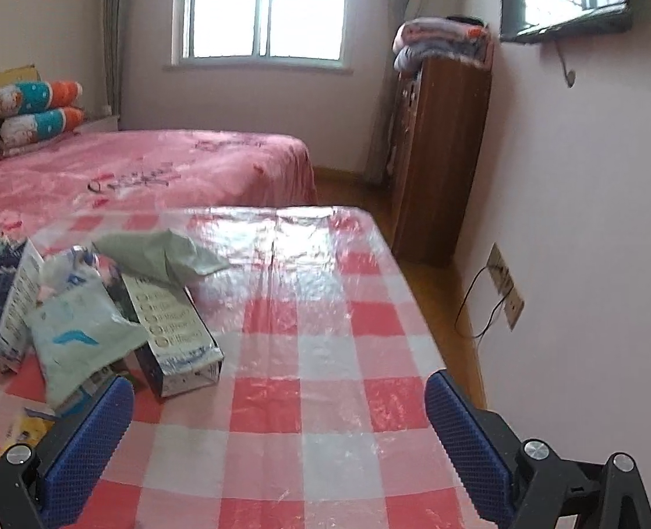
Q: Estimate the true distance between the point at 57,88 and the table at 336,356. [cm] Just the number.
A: 240.6
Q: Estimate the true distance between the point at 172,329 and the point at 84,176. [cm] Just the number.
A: 108.1
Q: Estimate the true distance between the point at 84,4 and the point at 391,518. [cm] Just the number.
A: 362.3
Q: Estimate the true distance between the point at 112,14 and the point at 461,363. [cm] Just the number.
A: 345.7
